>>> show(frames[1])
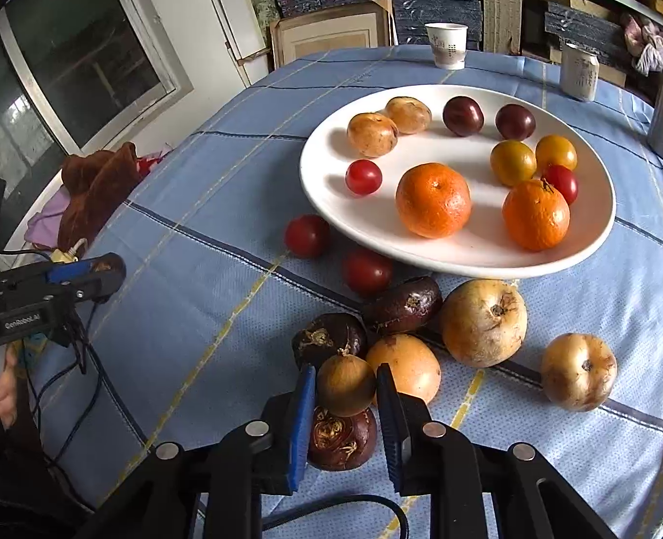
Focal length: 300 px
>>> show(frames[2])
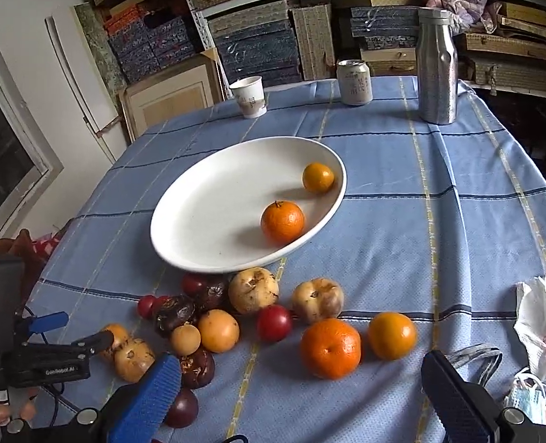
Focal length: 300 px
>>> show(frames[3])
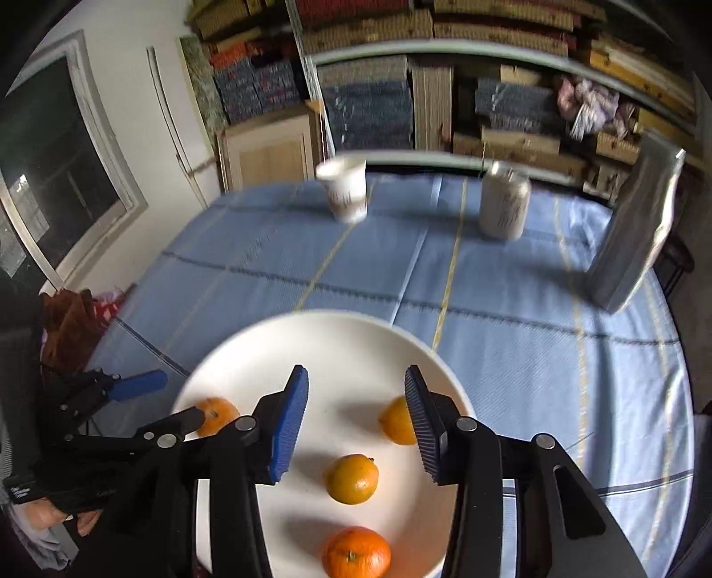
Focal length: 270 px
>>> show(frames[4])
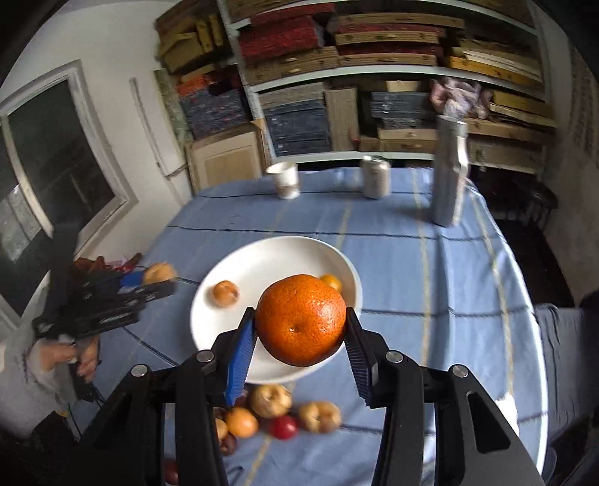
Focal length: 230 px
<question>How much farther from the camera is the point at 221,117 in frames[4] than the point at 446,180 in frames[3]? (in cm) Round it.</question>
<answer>92 centimeters</answer>
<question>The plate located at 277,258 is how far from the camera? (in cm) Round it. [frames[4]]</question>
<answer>41 centimeters</answer>
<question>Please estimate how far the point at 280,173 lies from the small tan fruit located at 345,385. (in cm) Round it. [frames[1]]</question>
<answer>24 centimeters</answer>
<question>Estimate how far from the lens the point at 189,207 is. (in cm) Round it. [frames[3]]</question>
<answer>121 centimeters</answer>
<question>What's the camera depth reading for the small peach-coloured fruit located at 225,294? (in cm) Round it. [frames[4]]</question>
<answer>34 centimeters</answer>
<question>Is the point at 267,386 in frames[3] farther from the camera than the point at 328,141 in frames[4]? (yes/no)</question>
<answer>no</answer>
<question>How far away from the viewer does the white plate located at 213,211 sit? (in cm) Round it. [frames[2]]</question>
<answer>40 centimeters</answer>
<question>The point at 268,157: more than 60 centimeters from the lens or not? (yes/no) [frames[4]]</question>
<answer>yes</answer>
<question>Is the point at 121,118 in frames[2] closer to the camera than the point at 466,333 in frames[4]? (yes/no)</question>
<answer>no</answer>
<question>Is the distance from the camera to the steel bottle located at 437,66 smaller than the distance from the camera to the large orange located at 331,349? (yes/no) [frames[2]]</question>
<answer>no</answer>
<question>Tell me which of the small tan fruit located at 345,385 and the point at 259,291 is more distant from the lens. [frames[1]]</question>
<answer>the point at 259,291</answer>
